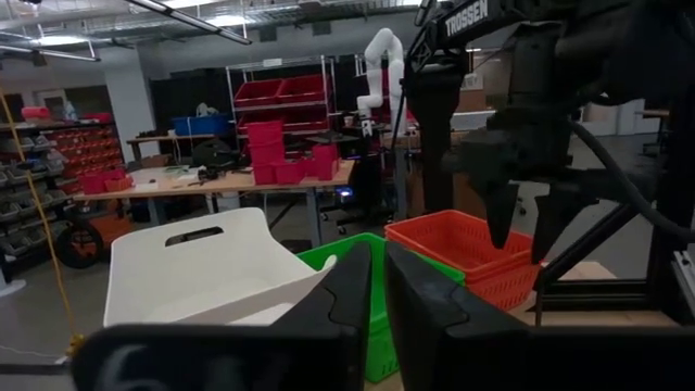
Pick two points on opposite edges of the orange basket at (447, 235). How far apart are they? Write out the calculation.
Real span ~ 15.8 cm
Edges: (423, 216), (532, 284)
Span in the image = sqrt((532 - 423)**2 + (284 - 216)**2) = 128 px
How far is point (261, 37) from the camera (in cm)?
480.2
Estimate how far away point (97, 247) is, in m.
3.102
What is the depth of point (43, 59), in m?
4.685
